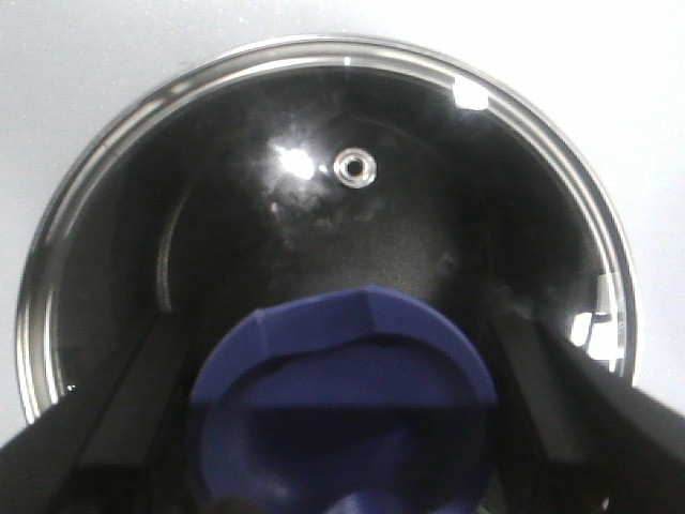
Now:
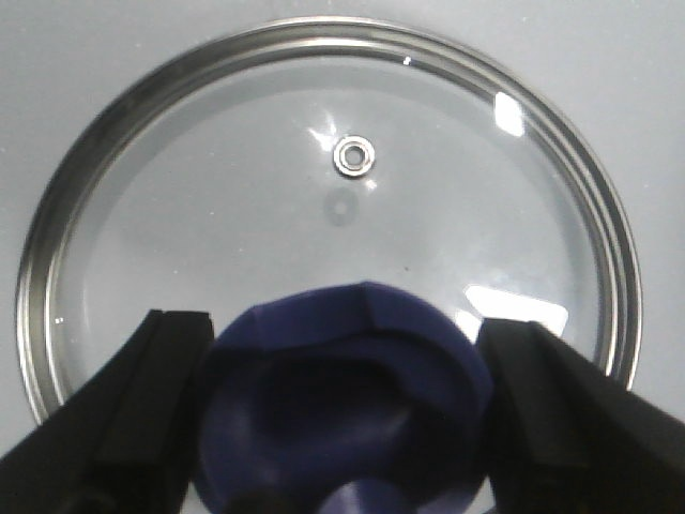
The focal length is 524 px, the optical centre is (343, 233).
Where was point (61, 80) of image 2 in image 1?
out of view
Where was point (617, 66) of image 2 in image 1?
out of view
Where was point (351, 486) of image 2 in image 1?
moved
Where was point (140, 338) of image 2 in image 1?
on the gripper
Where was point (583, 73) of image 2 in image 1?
out of view
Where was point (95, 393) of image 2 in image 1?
on the gripper
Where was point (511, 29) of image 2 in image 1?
out of view
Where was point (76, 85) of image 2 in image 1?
out of view
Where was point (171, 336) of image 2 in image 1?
on the gripper
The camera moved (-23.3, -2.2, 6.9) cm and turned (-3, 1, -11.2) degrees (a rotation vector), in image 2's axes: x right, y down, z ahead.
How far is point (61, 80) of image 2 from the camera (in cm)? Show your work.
In image 1: out of view, so can't triangulate
Estimated depth: about 14.3 cm
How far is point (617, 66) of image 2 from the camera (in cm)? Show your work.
In image 1: out of view, so can't triangulate
Estimated depth: about 14.6 cm
